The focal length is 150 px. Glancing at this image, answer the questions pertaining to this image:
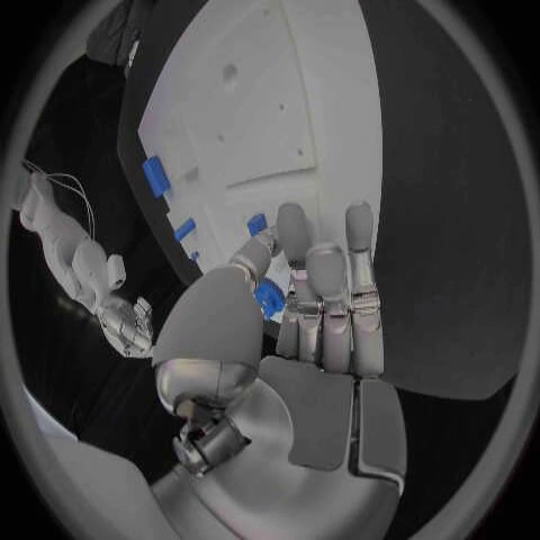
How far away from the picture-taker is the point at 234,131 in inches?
4.49

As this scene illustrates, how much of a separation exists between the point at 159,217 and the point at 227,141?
1.203ft

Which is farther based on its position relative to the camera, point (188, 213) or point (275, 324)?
point (275, 324)

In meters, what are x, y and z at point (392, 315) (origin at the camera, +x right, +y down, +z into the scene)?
(0.138, 0.042, 0.142)

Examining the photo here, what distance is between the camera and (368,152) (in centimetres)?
8.0

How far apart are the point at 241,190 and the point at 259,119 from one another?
67 mm

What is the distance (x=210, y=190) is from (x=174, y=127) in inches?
3.51

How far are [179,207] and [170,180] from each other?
44mm

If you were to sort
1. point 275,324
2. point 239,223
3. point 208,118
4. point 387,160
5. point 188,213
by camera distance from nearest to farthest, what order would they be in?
point 387,160 < point 208,118 < point 239,223 < point 188,213 < point 275,324

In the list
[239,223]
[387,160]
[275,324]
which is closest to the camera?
[387,160]

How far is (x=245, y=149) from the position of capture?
12.0 centimetres

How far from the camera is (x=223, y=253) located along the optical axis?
250mm

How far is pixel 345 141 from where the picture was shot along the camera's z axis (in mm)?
83

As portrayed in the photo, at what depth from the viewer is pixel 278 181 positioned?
5.06 inches

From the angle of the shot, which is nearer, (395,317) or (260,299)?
(395,317)

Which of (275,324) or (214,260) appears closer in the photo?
(214,260)

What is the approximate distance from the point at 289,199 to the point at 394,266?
0.108 metres

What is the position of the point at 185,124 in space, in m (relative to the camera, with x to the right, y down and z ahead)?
(-0.106, -0.141, 0.134)

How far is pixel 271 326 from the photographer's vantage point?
0.345 metres

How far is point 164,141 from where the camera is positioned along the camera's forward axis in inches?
6.36

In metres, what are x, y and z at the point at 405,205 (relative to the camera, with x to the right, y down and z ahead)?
(0.097, -0.038, 0.083)

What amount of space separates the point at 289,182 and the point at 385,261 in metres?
0.103

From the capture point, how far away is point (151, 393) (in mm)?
516
